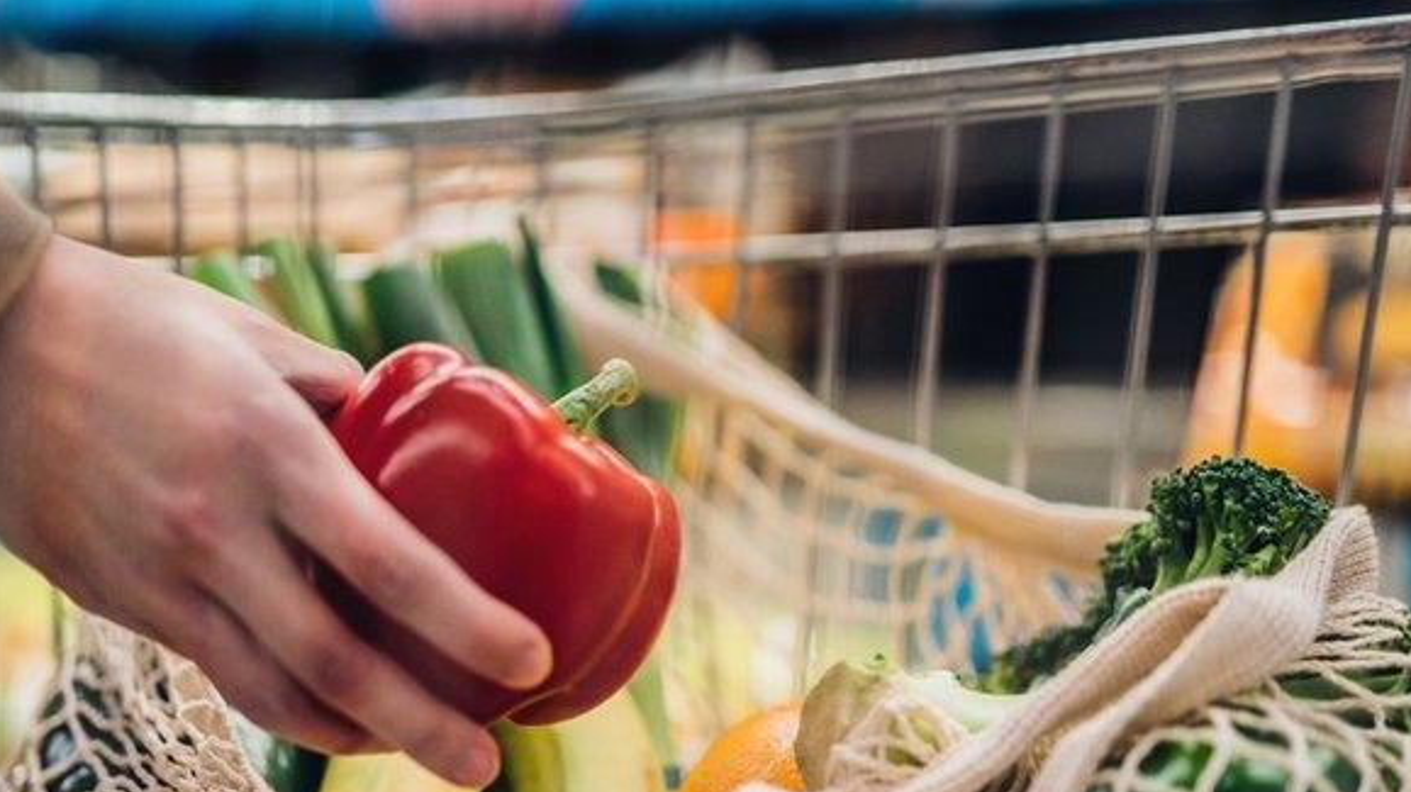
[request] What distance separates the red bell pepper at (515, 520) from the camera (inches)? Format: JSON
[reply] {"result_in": 23.5}
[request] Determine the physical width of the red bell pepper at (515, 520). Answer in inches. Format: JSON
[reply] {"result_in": 3.3}
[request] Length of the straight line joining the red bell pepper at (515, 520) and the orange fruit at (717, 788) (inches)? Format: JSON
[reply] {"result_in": 4.6}
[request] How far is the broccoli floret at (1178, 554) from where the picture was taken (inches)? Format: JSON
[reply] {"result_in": 26.0}
